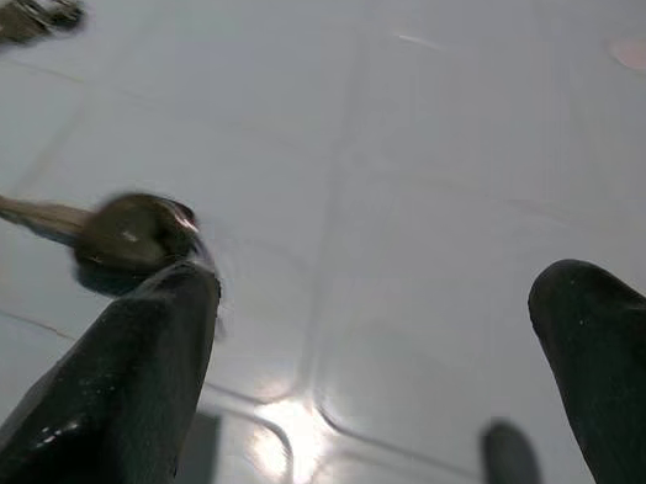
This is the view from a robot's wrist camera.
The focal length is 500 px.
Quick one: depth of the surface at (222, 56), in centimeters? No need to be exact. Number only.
24
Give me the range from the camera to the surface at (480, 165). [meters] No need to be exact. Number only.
0.21
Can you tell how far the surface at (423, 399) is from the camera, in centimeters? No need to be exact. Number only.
13
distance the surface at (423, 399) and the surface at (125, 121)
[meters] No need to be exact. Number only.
0.15
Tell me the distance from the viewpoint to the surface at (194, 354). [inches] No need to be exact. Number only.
3
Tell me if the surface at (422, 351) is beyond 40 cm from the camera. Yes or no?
no
